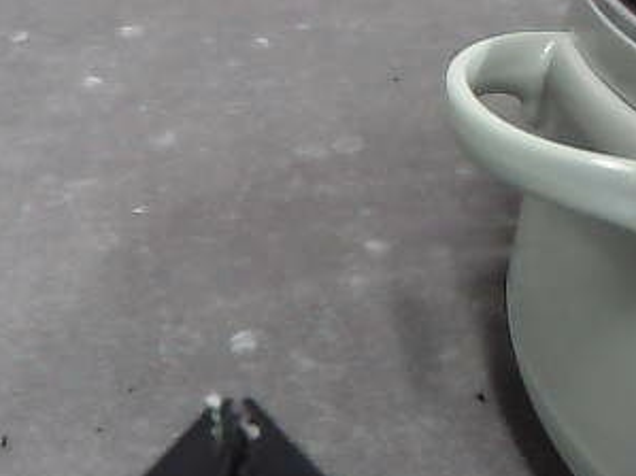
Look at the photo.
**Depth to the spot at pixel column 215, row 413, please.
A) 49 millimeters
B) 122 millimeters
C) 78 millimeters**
B

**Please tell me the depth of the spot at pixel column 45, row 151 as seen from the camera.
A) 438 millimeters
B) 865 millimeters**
A

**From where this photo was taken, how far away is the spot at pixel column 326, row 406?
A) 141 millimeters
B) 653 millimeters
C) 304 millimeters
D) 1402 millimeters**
C

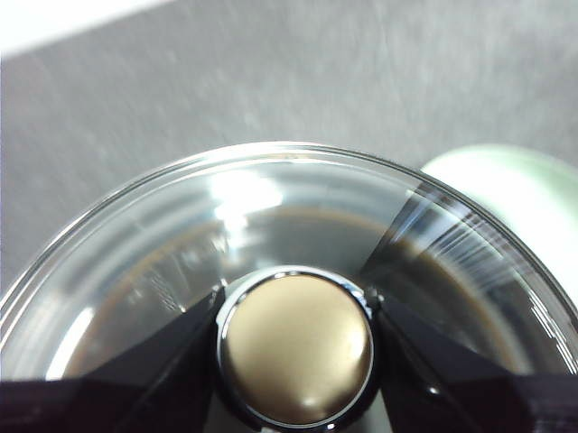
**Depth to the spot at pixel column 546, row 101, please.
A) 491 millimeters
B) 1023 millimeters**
A

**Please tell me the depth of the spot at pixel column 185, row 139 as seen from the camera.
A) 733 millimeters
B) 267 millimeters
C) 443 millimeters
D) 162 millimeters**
C

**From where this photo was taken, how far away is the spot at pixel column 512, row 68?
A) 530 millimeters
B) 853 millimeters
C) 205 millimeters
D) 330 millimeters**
A

